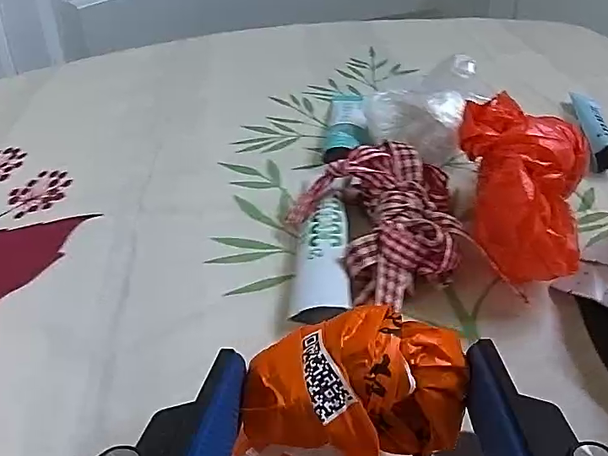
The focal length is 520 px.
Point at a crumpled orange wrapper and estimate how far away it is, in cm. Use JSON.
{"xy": [358, 397], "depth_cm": 10.4}
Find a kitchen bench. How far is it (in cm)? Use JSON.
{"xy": [26, 424], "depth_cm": 14.0}
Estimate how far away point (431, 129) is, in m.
0.234
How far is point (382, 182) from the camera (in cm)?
20.8
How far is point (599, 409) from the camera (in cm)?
14.8
